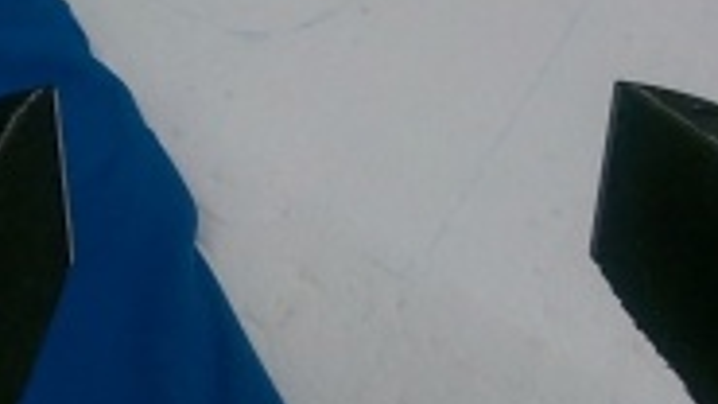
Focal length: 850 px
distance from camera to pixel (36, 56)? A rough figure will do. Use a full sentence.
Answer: In camera coordinates, pixel (36, 56) has a depth of 10 in.
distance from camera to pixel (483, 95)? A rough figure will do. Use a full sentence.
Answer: In camera coordinates, pixel (483, 95) has a depth of 11 in.
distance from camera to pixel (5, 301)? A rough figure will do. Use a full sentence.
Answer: In camera coordinates, pixel (5, 301) has a depth of 3 in.
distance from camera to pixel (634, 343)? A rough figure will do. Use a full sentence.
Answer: In camera coordinates, pixel (634, 343) has a depth of 9 in.
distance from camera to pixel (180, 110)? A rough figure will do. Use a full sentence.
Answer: In camera coordinates, pixel (180, 110) has a depth of 10 in.
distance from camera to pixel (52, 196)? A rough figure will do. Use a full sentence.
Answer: In camera coordinates, pixel (52, 196) has a depth of 4 in.
